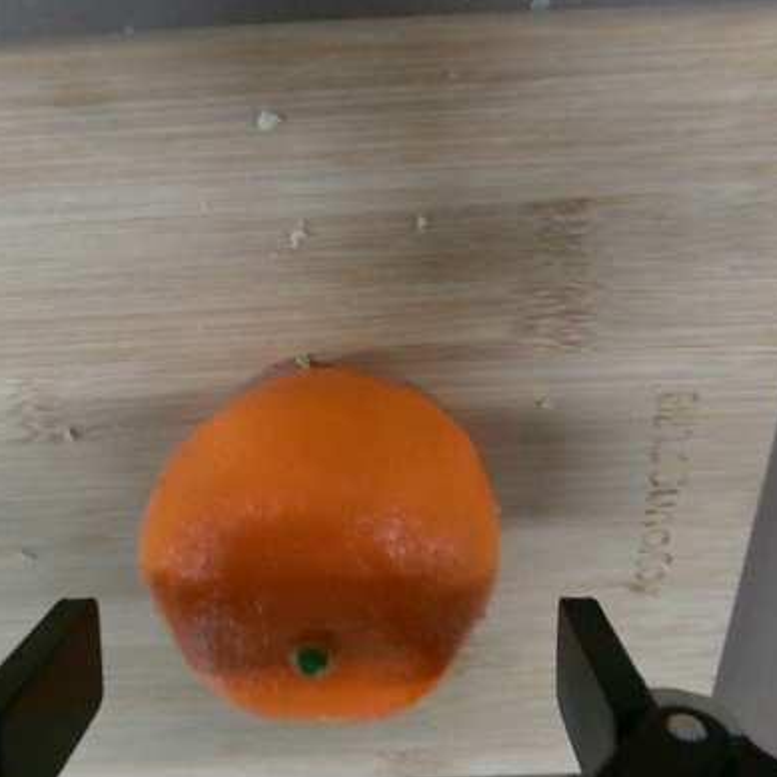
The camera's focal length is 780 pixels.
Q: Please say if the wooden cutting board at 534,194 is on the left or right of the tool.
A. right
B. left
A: A. right
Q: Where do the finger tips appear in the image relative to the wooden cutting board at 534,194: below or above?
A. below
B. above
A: A. below
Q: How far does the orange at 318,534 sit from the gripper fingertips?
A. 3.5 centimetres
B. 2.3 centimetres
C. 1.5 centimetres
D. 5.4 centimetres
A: A. 3.5 centimetres
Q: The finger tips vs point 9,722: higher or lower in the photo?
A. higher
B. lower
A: A. higher
